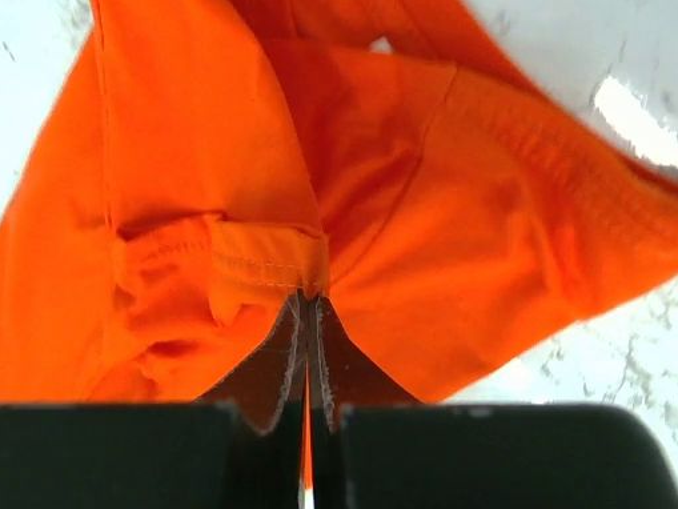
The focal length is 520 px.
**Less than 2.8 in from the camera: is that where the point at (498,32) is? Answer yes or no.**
No

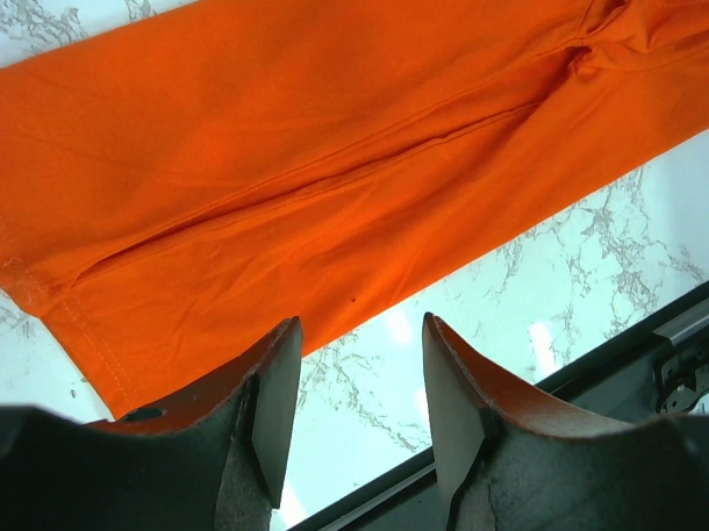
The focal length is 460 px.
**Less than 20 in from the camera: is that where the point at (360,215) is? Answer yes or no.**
Yes

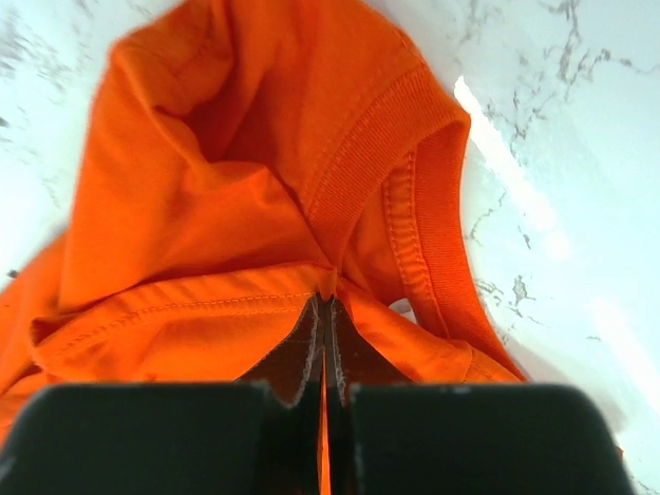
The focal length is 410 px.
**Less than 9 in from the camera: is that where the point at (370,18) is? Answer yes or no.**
Yes

